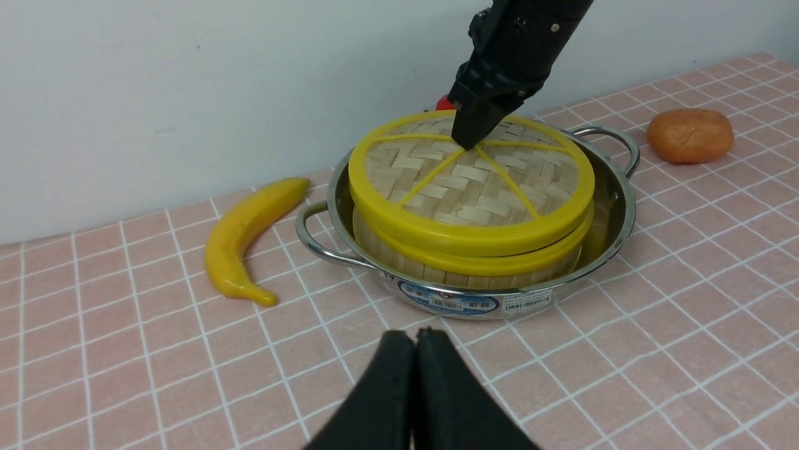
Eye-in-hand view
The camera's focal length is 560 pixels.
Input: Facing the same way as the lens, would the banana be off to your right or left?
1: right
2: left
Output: 2
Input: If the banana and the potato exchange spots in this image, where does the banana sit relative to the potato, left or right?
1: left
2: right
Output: 2
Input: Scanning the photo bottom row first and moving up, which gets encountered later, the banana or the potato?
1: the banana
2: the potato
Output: 2
